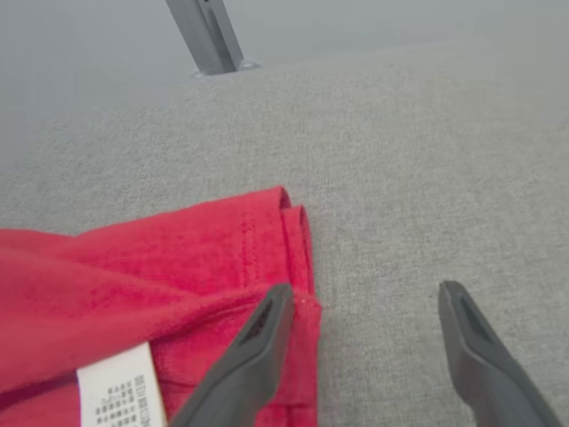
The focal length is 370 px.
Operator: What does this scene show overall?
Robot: A piece of red fabric lies folded on a grey, textured surface, with a white tag or label at the lower left. Two dark gripper fingers reach in from the bottom of the view. A grey metal post stands at the back against a plain pale background.
Operator: closer one? the point at 69,283 / the surface at 258,42
Use a full sentence.
Robot: Of the point at 69,283 and the surface at 258,42, the shallower in depth is the point at 69,283.
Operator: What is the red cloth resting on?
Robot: The red cloth is resting on a grey, textured surface.
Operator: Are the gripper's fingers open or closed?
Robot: They are open.
Operator: The metal post at 196,14 — depth? Use a full sentence.
Robot: The depth of the metal post at 196,14 is 56.6 centimetres.
